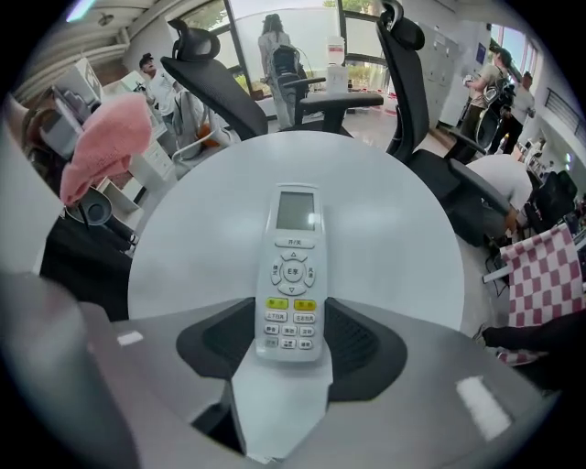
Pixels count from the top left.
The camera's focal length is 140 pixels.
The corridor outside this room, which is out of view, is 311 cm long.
[request] how far between the spot at pixel <298, 249> and the spot at pixel <225, 206>
Round it.
[reply] In the real scene, the spot at pixel <298, 249> and the spot at pixel <225, 206> are separated by 0.14 metres, point to point.
[request] The spot at pixel <381, 203> and the white remote control seen at <290, 274>: distance? Round it.
[reply] In the real scene, the spot at pixel <381, 203> and the white remote control seen at <290, 274> are separated by 0.14 metres, point to point.
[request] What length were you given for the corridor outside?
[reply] 311 cm
[request] Estimate the distance from the camera to the spot at pixel <225, 206>. Round it.
[reply] The spot at pixel <225, 206> lies at roughly 0.19 metres from the camera.
[request] Depth reading at the white remote control seen at <290, 274>? Round it.
[reply] The distance from the camera to the white remote control seen at <290, 274> is 0.10 metres.
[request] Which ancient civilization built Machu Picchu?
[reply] The Inca
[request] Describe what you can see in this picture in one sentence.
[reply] My gripper is at a round white table with a handheld device covered in buttons lying on it, in a bright room with black office chairs and several people in the background.
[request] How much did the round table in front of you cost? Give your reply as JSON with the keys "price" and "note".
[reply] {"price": null, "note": "I can't tell the table's price from a photo."}
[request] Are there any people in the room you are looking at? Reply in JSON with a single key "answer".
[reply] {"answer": "yes"}
